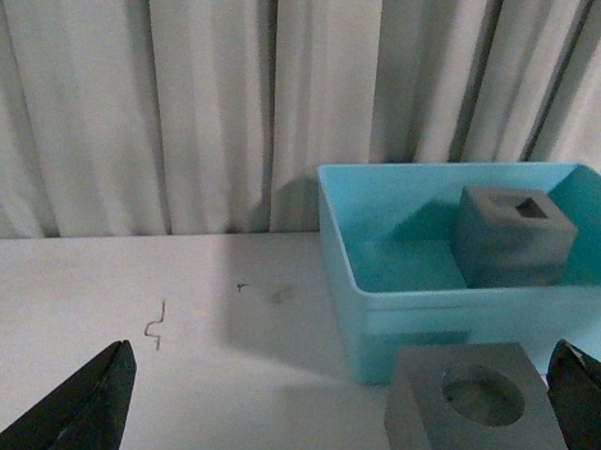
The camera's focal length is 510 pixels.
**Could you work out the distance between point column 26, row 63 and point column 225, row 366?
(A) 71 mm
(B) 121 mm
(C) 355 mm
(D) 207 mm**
C

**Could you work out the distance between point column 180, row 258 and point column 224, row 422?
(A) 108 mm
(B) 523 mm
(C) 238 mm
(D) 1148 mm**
C

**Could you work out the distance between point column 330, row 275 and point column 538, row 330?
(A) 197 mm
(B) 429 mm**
A

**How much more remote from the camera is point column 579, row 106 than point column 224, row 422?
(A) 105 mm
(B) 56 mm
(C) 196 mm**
C

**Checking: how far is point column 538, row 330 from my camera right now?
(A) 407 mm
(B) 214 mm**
A

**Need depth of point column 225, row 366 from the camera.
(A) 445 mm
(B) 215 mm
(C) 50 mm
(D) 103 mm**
A

